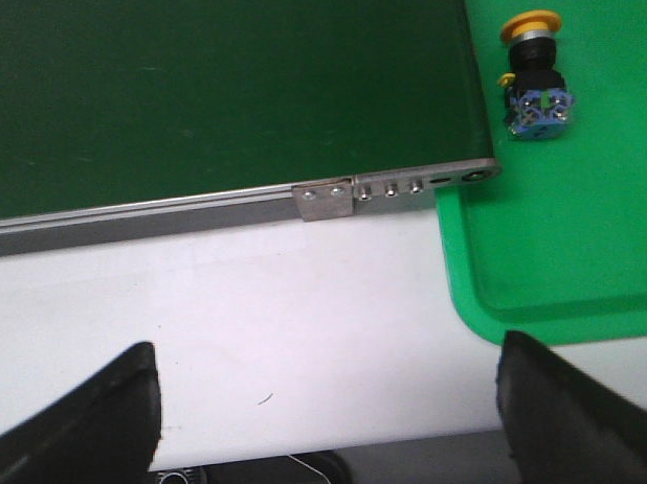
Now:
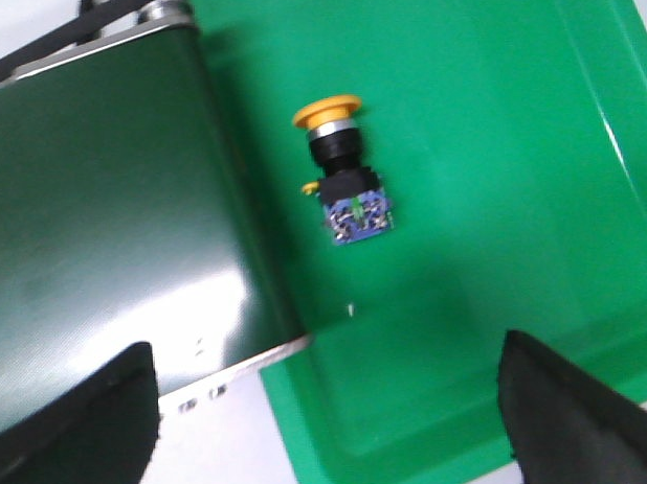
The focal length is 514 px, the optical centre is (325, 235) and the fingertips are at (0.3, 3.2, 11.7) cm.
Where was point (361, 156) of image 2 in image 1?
[553, 66]
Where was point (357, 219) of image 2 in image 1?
[543, 108]
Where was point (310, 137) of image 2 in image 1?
[514, 43]
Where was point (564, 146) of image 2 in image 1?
out of view
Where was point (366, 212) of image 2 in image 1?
[552, 106]
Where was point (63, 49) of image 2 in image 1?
out of view
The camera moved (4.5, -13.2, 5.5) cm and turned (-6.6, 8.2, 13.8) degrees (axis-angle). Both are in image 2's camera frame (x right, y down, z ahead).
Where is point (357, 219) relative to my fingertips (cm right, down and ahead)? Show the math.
In image 1: (543, 108)
Lens distortion: small
Corrected for the turn = (543, 108) rotated by (6.6, -8.2, -13.8) degrees = (425, 11)
Shift in y = 11 − 219 = -208 px
Pixels from centre = 11 − 235 = -224 px
Depth = (focal length × move down − pixels from centre × move ahead) / shift = (514 × (-13.2) − (-224) × 5.5) / (-208) = (-6784.8 − (-1232)) / (-208) = -5552.8 / (-208) = 26.7 cm
Right of the camera = (x − centre x) × depth / focal length = (357 − 325) × 26.7 / 514 = 1.7 cm
Down from the camera = (y − centre y) × depth / focal length = (219 − 235) × 26.7 / 514 = -0.8 cm
Offset = (right, down, depth) − fingertips = (1.7, -0.8, 26.7) − (0.3, 3.2, 11.7) = (1.4, -4.0, 15.0) cm
If I closed now, would that point be between the fingertips? no
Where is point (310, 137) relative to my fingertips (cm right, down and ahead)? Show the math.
In image 1: (514, 43)
Lens distortion: small
Corrected for the turn = (514, 43) rotated by (6.6, -8.2, -13.8) degrees = (384, -51)
Shift in y = -51 − 137 = -188 px
Pixels from centre = -51 − 235 = -286 px
Depth = (focal length × move down − pixels from centre × move ahead) / shift = (514 × (-13.2) − (-286) × 5.5) / (-188) = (-6784.8 − (-1573)) / (-188) = -5211.8 / (-188) = 27.7 cm
Right of the camera = (x − centre x) × depth / focal length = (310 − 325) × 27.7 / 514 = -0.8 cm
Down from the camera = (y − centre y) × depth / focal length = (137 − 235) × 27.7 / 514 = -5.3 cm
Offset = (right, down, depth) − fingertips = (-0.8, -5.3, 27.7) − (0.3, 3.2, 11.7) = (-1.1, -8.5, 16.0) cm
If I closed now, would that point be between the fingertips? no
